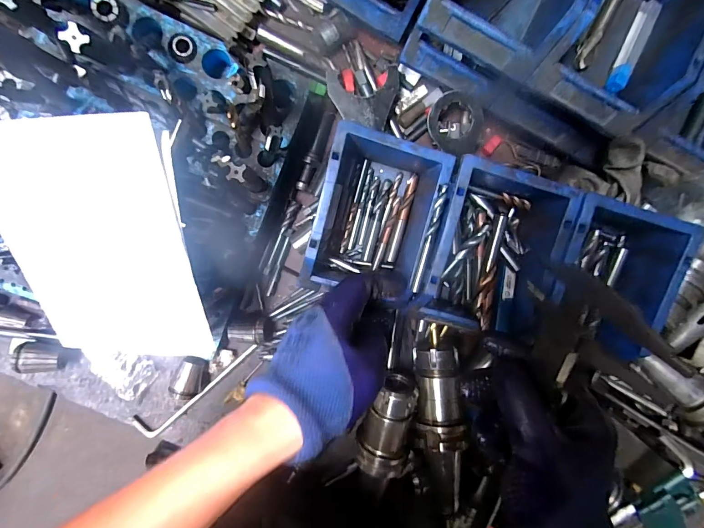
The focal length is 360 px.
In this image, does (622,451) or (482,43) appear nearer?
(482,43)

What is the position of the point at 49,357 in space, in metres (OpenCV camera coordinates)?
(-0.310, 0.096, 0.365)

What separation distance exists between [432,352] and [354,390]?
16.4 centimetres

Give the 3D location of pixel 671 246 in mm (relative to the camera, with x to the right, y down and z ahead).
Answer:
(278, -16, 309)

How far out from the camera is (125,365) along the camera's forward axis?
0.391 m

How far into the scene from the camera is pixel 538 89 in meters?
0.311

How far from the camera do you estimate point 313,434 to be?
0.215m

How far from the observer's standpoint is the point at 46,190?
294 millimetres

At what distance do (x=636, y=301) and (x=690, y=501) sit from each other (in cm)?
23.0

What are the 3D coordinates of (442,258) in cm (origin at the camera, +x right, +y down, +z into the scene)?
(7.5, -0.4, 29.5)

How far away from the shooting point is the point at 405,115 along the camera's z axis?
1.262ft

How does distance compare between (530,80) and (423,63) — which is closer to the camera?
(530,80)

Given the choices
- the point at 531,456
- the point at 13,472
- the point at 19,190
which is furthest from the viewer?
the point at 13,472

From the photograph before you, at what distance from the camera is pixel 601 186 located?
346 mm

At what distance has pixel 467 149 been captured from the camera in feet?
1.237

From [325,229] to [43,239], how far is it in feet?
0.796

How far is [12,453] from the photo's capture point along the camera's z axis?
1178mm

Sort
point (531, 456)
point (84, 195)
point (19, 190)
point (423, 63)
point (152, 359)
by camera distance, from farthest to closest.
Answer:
point (152, 359), point (423, 63), point (84, 195), point (19, 190), point (531, 456)

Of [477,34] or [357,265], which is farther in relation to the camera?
[357,265]

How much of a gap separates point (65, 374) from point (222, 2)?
419 mm

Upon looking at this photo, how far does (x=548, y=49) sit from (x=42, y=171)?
0.418 metres

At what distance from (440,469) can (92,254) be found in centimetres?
40.9

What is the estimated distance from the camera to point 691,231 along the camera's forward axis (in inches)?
11.39
